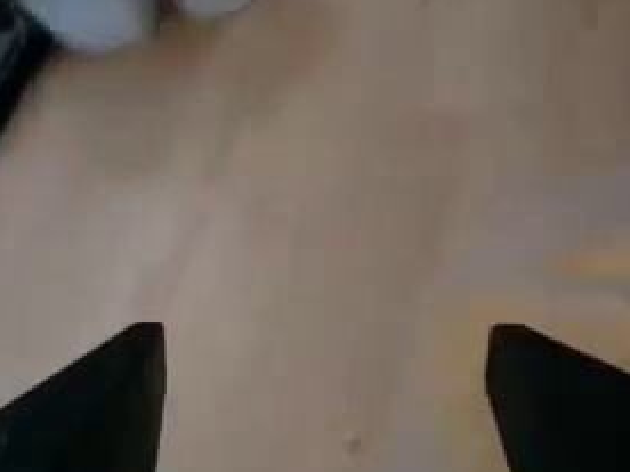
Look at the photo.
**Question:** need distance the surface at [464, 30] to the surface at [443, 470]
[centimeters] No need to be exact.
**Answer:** Around 21 centimeters.

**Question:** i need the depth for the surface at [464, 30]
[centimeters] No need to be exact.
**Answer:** Around 37 centimeters.

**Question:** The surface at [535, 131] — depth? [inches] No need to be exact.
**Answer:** Around 13 inches.

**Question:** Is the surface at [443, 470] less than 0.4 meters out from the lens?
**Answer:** Yes.

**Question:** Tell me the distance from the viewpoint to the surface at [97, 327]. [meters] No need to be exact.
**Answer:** Around 0.37 meters.

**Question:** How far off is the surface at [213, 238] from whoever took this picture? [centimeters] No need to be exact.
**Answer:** Around 37 centimeters.

